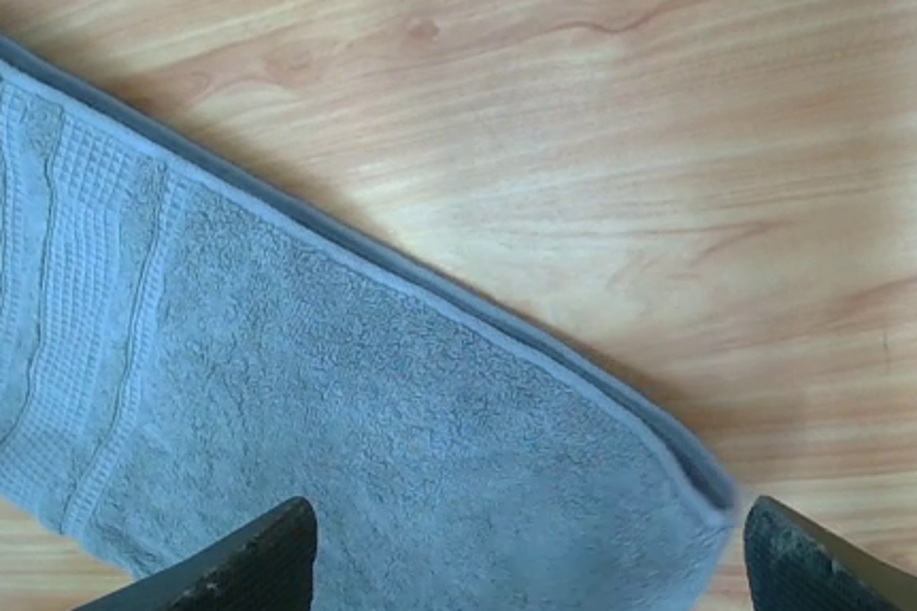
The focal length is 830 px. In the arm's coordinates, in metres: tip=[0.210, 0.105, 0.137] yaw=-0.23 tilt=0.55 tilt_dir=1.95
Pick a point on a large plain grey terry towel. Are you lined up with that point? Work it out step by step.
Large plain grey terry towel: pixel (118, 333)
Going straight down, the gripper lands at: (669, 317)
Offset right in the picture ≈ -0.206 m
Offset up in the picture ≈ -0.020 m
Picture right, in the arm's axes = (cos(yaw), sin(yaw)) = (cos(-0.23), sin(-0.23)) = (0.974, -0.228)
Picture up, in the arm's axes = (-sin(yaw), cos(yaw)) = (0.228, 0.974)
Move = offset right × picture right + offset up × picture up = -0.206 × (0.974, -0.228) + (-0.020) × (0.228, 0.974) = (-0.205, 0.027) m
Goal = tip + move = (0.210, 0.105) + (-0.205, 0.027) = (0.005, 0.132) m
Length of the move = √((-0.205)² + 0.027²) = 0.207 m
Lined up (within 0.02 m)? 0.207 ≥ 0.02, so no
